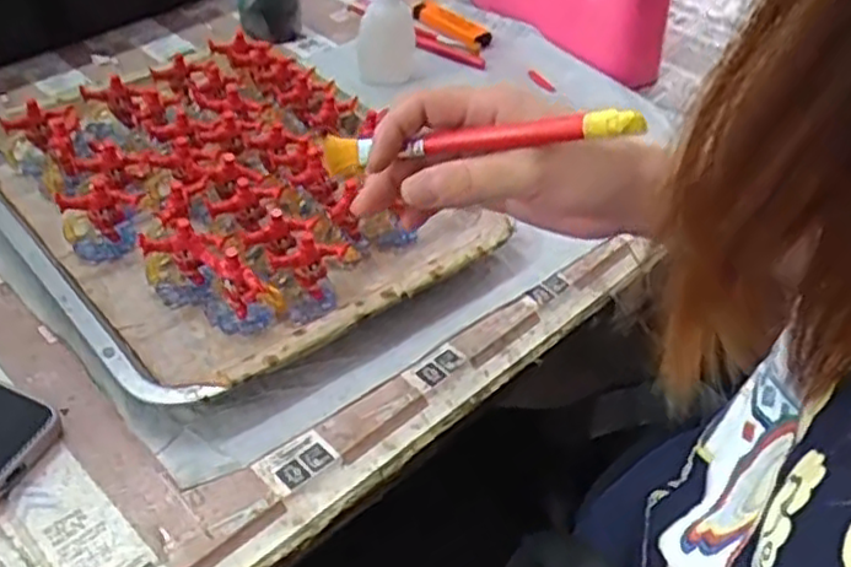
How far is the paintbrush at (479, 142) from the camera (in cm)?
33.7
